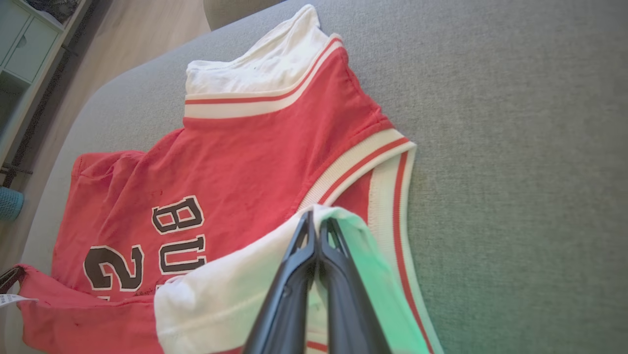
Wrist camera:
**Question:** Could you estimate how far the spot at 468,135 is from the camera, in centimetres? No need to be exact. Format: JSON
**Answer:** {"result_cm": 14}

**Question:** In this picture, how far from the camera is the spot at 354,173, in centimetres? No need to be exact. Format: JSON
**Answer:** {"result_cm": 14}

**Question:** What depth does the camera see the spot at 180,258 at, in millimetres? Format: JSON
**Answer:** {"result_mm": 183}

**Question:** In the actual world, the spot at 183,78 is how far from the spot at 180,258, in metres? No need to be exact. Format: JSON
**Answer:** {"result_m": 0.21}

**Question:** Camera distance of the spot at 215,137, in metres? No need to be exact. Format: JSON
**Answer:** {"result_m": 0.19}

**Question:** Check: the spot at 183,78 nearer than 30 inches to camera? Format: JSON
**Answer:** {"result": true}

